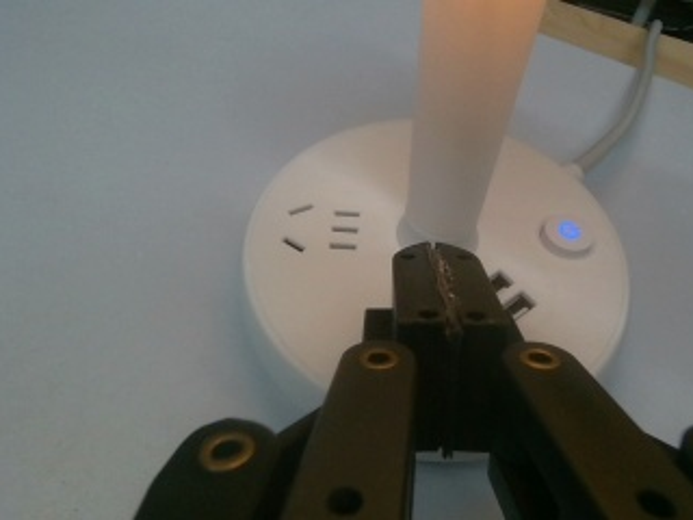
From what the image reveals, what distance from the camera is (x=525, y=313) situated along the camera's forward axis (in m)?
0.124

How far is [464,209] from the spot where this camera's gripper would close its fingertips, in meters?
0.022

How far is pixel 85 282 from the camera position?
0.168 metres

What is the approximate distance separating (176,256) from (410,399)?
0.437 feet

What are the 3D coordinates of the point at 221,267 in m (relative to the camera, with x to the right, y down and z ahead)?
(-0.044, 0.003, 0.172)

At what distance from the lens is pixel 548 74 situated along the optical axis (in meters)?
0.246

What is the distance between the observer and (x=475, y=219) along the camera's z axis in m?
0.121

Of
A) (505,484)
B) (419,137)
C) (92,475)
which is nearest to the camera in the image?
(505,484)

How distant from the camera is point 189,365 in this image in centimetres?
15.0

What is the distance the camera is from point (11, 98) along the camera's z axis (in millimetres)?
230

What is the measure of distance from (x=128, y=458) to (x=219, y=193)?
0.101 meters

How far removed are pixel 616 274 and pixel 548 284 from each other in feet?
0.071

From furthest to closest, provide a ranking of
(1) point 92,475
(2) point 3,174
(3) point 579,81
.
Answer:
(3) point 579,81, (2) point 3,174, (1) point 92,475

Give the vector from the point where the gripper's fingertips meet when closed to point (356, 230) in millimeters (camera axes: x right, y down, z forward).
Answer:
(-15, -15, 31)

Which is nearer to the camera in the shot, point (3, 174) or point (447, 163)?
point (447, 163)

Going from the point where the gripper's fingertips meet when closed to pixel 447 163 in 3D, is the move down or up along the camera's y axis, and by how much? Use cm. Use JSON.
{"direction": "up", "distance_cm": 2.9}

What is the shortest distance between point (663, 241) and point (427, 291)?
0.144 metres

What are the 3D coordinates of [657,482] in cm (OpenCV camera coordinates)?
(3.2, 2.3, 4.6)

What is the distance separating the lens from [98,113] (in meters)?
0.224

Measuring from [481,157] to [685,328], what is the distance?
110mm

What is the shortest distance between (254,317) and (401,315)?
0.200 feet

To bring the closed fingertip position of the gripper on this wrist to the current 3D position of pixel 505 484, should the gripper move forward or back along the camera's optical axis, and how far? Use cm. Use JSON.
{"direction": "back", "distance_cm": 4.2}

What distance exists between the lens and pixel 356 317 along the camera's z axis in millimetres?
125

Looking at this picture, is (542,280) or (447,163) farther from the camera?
(542,280)

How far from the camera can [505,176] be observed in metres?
0.156

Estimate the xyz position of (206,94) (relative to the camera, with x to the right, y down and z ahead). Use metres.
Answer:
(-0.067, -0.080, 0.233)
